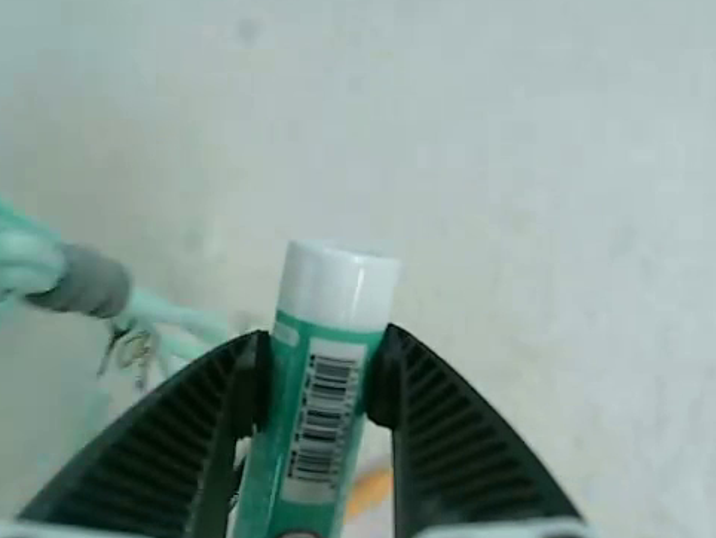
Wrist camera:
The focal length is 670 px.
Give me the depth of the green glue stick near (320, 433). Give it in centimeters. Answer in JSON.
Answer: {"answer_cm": 13.1}
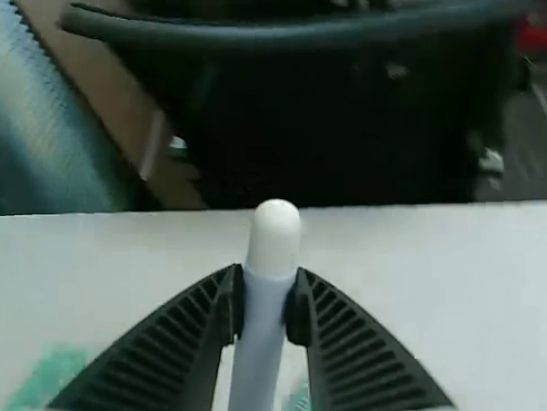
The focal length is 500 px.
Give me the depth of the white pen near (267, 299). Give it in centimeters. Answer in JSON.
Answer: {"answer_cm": 13.5}
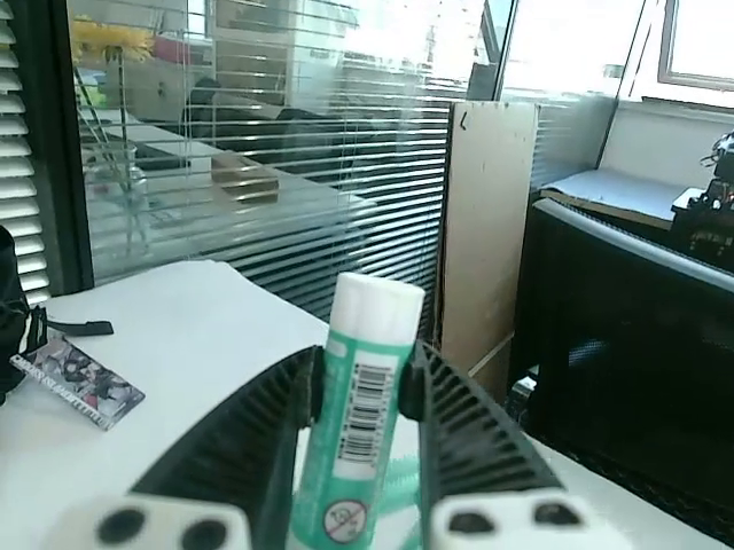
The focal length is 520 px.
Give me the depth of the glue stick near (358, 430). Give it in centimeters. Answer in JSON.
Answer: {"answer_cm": 13.0}
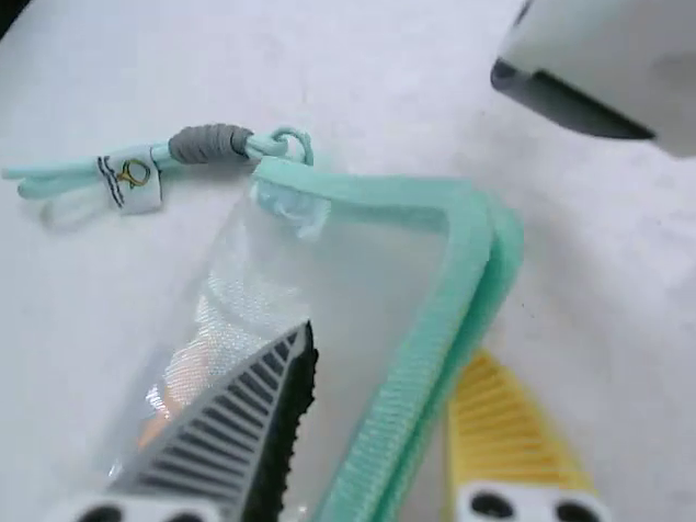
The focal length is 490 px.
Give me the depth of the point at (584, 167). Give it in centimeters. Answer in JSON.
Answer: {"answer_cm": 17.3}
